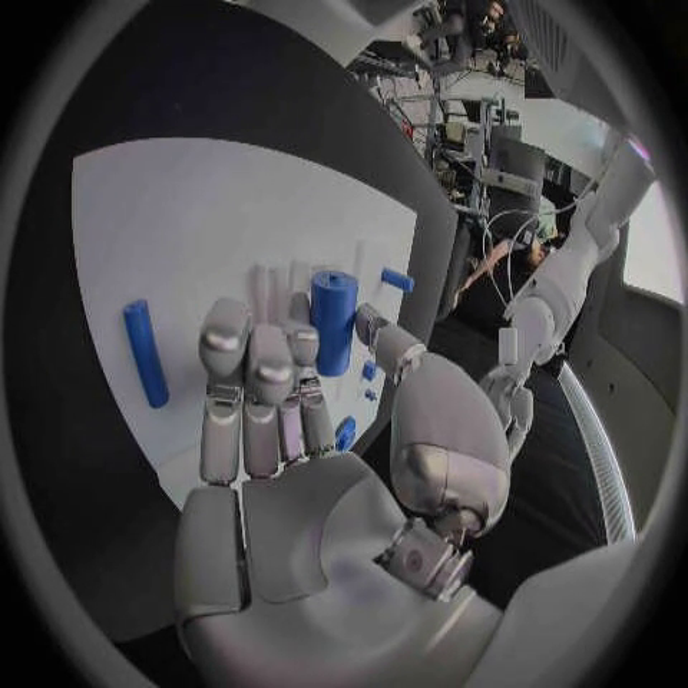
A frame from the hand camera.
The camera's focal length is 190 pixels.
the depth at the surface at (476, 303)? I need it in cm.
roughly 234 cm

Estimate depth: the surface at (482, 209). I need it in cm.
roughly 87 cm

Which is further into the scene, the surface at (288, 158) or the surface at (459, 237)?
the surface at (459, 237)

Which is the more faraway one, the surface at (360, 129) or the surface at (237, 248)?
the surface at (360, 129)

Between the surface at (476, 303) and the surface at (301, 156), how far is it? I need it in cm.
roughly 302 cm

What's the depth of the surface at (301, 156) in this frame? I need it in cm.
roughly 13 cm

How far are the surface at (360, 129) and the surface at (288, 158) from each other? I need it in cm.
roughly 10 cm

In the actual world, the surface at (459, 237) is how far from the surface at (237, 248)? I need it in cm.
roughly 153 cm

